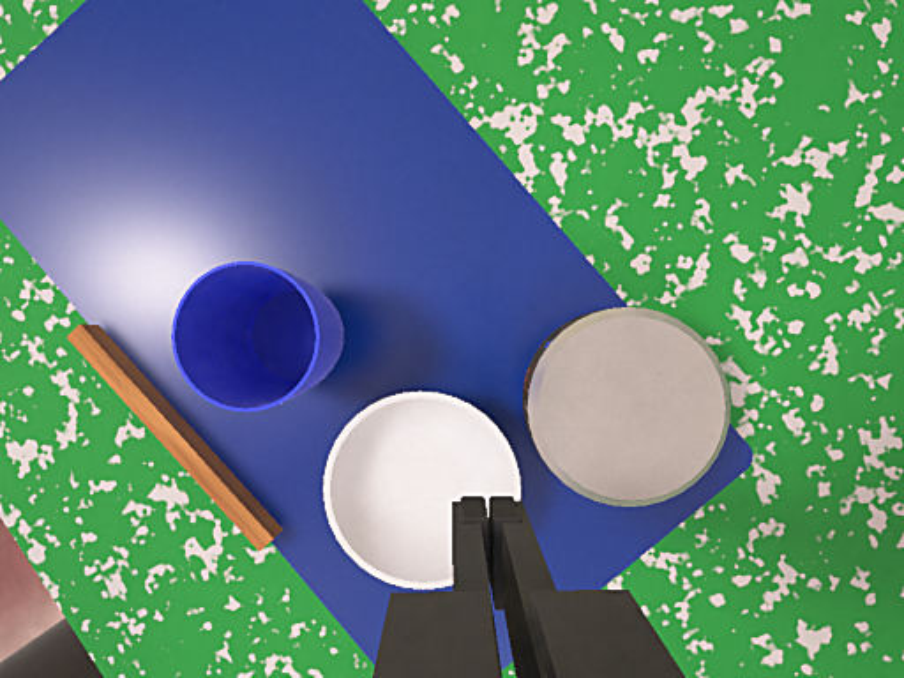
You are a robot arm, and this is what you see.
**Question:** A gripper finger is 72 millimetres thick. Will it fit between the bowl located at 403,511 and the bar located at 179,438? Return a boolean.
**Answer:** False

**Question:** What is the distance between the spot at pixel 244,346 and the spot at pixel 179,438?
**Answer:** 55 millimetres

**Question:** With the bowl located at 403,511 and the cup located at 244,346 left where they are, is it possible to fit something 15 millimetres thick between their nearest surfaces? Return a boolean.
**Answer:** True

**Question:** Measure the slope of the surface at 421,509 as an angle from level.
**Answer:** 0°

